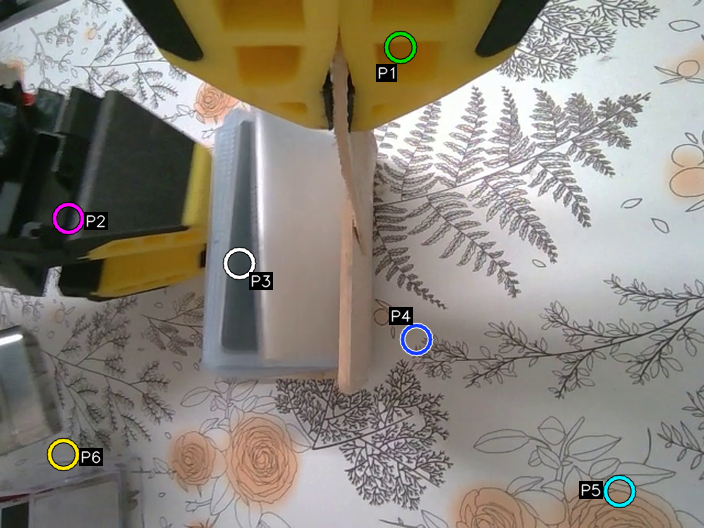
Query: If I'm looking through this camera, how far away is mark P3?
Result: 0.139 metres.
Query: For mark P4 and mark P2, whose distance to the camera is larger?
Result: Mark P4.
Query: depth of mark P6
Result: 0.256 metres.
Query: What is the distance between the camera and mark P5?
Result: 0.147 metres.
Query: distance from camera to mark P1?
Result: 0.071 metres.
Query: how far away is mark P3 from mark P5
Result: 0.152 metres.
